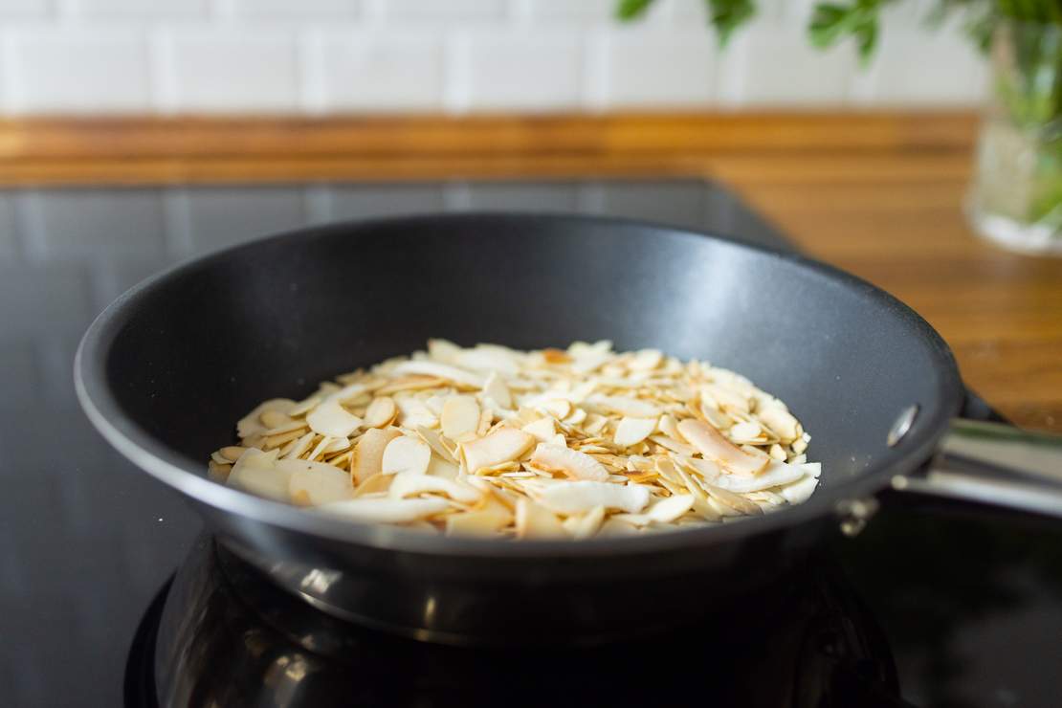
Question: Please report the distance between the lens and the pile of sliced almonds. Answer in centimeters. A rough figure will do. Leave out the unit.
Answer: 51

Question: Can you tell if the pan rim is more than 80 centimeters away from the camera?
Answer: no

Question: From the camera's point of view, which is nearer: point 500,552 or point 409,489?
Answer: point 500,552

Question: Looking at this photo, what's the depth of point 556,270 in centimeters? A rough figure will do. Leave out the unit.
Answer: 63

